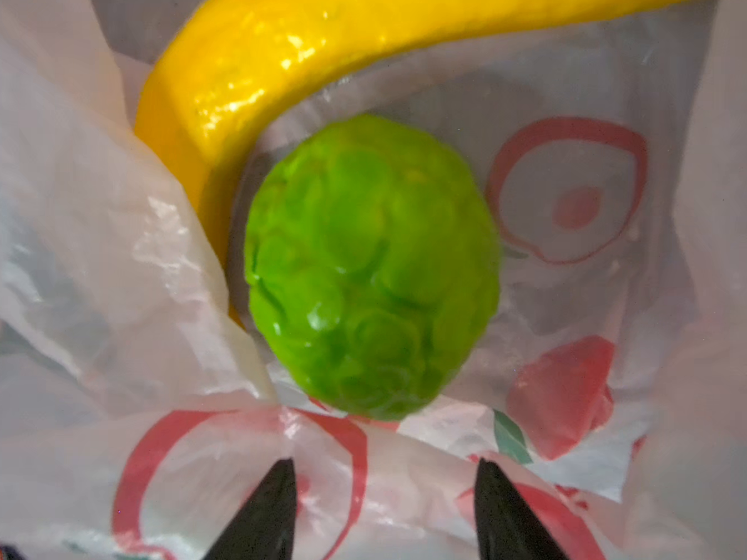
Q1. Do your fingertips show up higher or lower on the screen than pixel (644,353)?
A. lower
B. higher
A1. A

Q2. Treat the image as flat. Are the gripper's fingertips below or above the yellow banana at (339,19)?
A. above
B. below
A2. B

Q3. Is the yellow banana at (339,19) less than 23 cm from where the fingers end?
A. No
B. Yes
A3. B

